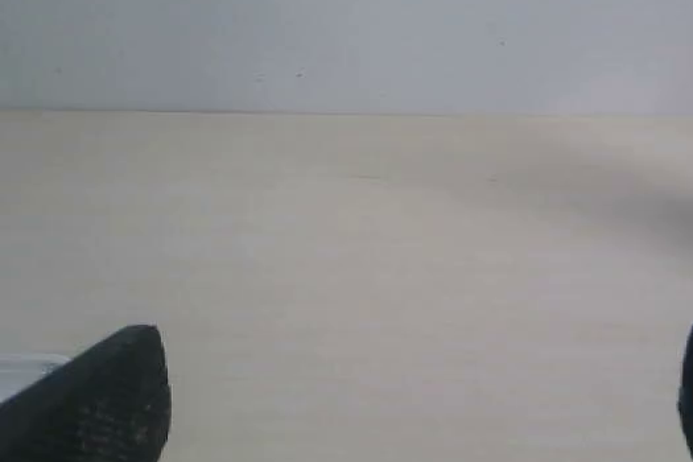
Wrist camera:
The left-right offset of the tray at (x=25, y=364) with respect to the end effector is 219 millimetres to the left.
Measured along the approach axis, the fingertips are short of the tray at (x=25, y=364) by 210 millimetres.
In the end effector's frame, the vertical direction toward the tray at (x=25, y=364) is down.
